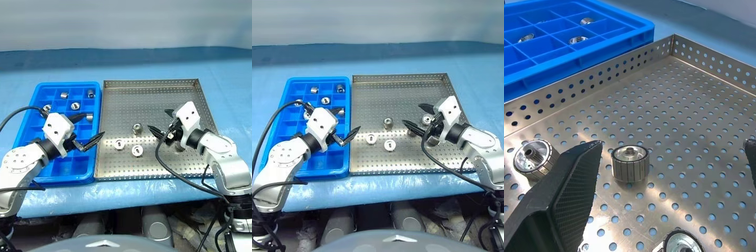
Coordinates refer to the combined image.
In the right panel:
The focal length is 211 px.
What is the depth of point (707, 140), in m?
0.260
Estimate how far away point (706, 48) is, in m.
0.351
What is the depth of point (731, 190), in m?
0.214
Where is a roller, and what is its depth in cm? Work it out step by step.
Pixel: (630, 163)
Endpoints: (630, 145), (630, 183)
Apparent size = 183 - 145 = 38 px
Actual size ~ 3.7 cm
Distance = focal length * actual size / apparent size = 211 * 3.7 / 38 = 20.5 cm
